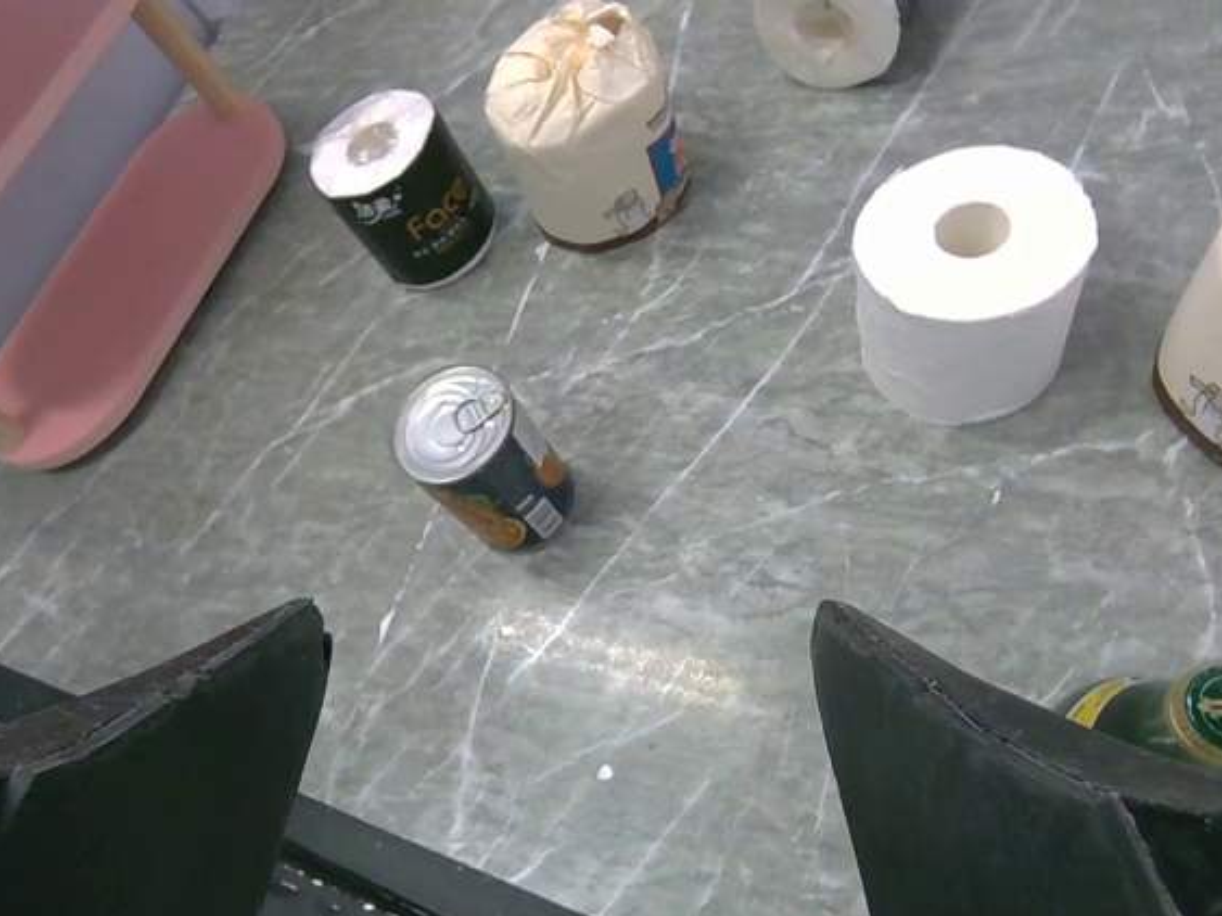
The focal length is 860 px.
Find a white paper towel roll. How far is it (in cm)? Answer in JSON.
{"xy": [973, 239], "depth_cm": 43.9}
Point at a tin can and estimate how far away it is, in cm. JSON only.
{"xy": [472, 446], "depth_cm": 45.8}
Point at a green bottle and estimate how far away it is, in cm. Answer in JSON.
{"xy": [1210, 717], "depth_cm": 24.1}
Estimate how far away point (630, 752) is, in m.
0.475
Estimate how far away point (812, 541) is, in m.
0.490
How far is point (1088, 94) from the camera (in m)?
0.552
